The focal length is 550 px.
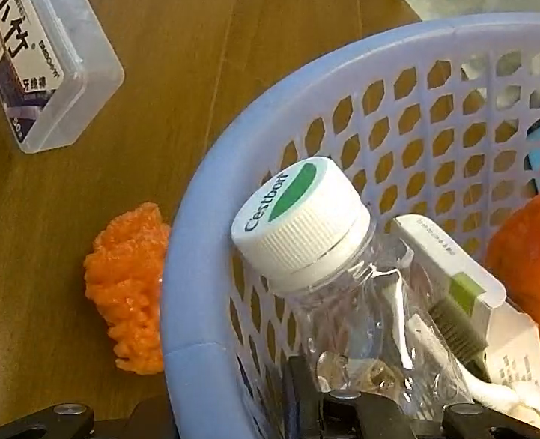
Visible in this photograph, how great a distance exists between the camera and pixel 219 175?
0.403ft

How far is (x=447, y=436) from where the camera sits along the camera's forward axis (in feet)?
0.265

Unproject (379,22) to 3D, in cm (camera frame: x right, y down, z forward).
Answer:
(13.4, -23.9, 63.3)

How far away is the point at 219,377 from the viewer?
9.1cm

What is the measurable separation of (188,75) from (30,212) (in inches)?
6.42

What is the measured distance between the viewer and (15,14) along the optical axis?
242mm

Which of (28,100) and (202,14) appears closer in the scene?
(28,100)

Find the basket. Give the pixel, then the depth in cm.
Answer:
[191, 317], 9.9 cm

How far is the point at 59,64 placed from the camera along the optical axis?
22.9cm

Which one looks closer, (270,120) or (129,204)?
(270,120)

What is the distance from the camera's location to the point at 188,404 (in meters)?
0.088

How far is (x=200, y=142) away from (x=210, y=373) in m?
0.273

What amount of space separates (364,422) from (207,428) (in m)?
0.025

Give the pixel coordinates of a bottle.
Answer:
[326,249]

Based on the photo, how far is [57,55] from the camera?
229mm

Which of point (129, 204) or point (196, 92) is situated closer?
point (129, 204)

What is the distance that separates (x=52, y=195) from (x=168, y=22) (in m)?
0.179

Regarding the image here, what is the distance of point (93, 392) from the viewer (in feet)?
0.788

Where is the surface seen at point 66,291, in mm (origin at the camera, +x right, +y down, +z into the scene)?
(-98, 35, 253)
